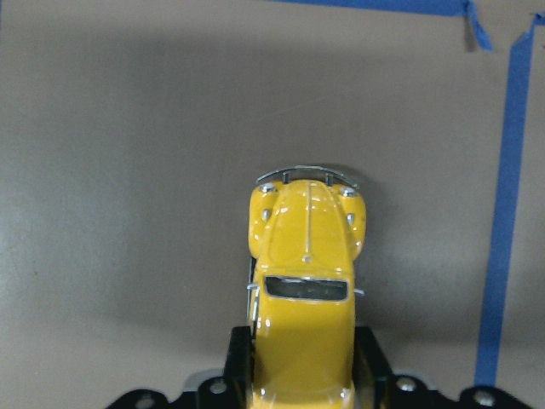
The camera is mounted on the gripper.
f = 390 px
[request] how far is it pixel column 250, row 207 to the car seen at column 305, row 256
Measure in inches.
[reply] 1.3 in
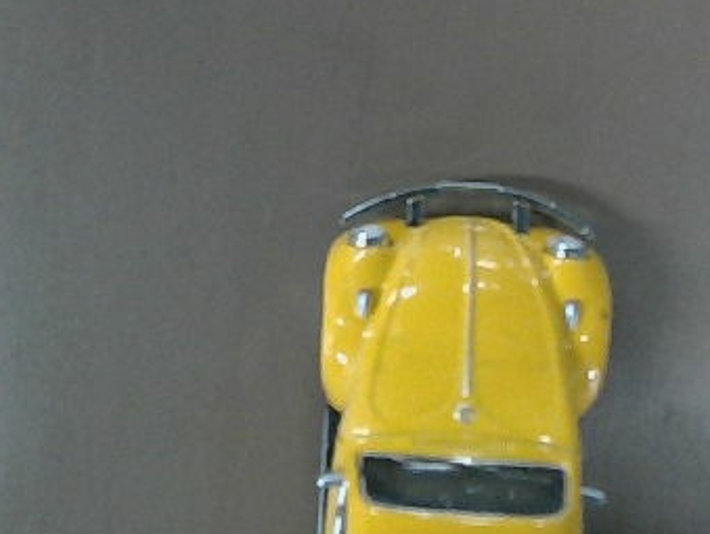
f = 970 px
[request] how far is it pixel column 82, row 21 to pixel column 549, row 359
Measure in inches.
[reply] 4.2 in
